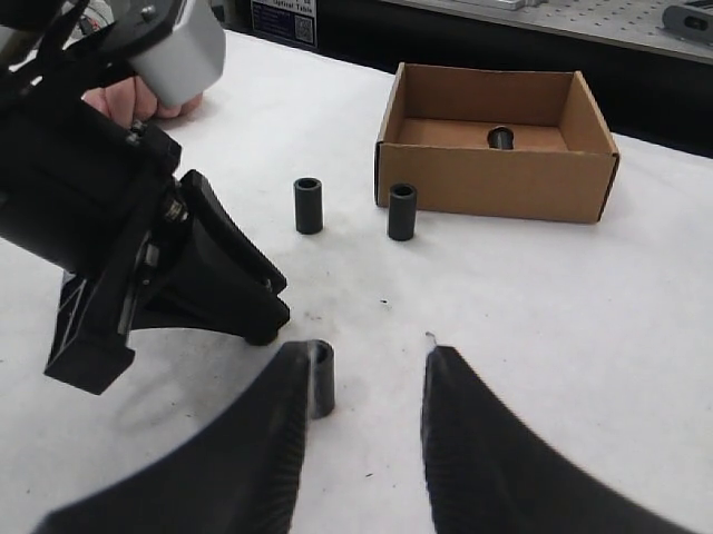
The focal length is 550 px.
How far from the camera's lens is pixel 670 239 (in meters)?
0.345

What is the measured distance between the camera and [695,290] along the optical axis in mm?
306

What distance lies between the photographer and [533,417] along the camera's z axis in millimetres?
238

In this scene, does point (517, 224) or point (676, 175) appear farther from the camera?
point (676, 175)

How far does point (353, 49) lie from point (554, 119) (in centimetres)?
28.8

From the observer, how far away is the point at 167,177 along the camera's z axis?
220 millimetres

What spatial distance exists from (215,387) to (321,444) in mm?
57

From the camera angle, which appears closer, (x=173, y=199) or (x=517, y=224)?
(x=173, y=199)

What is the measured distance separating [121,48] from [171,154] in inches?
1.67

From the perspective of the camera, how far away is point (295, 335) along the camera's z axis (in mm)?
273

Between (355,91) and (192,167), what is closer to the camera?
(192,167)

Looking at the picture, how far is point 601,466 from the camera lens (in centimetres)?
22.0

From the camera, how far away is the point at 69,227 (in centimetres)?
20.0

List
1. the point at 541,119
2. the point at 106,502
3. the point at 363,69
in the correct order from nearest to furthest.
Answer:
the point at 106,502, the point at 541,119, the point at 363,69

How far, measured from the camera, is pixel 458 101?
0.469 metres

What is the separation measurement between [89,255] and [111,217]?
0.056ft

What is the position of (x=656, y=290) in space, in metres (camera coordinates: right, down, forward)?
(0.164, 0.027, 0.305)

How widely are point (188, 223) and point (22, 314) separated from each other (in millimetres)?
124

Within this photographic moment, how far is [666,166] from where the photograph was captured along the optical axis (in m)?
0.421

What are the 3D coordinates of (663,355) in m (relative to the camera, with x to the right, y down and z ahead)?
(0.147, 0.055, 0.268)

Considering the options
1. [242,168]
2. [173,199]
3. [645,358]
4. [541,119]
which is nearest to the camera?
[173,199]

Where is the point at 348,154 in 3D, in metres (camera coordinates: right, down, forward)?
(-0.013, -0.071, 0.429)
